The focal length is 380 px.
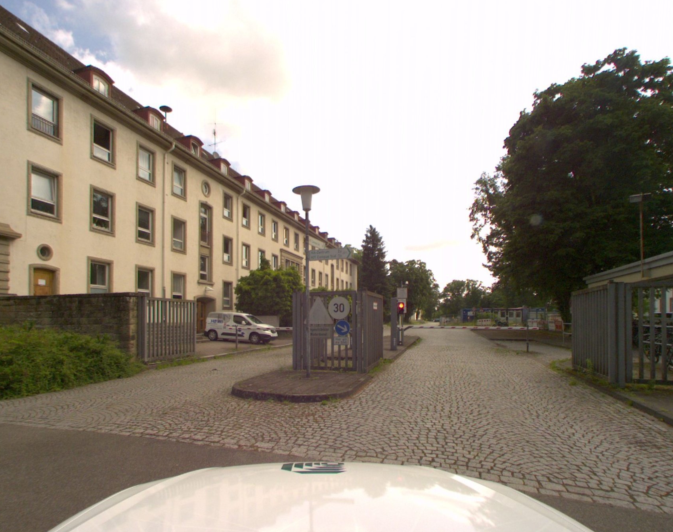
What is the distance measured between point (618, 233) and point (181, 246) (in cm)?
2751

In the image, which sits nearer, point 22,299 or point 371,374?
point 371,374

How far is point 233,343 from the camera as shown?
2089 centimetres

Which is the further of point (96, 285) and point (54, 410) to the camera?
point (96, 285)

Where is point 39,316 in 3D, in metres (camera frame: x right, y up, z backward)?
(-10.58, -1.73, -12.77)

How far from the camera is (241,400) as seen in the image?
6.59 meters

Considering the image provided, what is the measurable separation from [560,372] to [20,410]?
1281 cm

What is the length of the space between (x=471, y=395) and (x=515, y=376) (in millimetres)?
3446

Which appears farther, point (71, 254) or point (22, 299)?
point (71, 254)

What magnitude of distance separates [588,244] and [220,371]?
2360cm

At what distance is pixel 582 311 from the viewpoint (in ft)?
34.6

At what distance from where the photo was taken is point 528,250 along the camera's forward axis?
2648 centimetres

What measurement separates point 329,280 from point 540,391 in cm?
4897

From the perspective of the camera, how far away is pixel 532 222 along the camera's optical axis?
25.4m

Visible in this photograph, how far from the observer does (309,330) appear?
10.5m

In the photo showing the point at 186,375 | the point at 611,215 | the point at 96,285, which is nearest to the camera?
the point at 186,375

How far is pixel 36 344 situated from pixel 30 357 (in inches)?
21.7

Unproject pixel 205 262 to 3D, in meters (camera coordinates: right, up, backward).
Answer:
(-10.20, 0.26, -29.22)

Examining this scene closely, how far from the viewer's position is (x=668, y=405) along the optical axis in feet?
21.8

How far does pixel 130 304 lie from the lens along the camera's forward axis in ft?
39.0

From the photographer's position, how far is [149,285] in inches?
860

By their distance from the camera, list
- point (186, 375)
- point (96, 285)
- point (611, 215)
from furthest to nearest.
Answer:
point (611, 215) → point (96, 285) → point (186, 375)

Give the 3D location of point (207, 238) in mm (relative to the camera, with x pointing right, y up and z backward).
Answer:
(-9594, 1919, -28094)
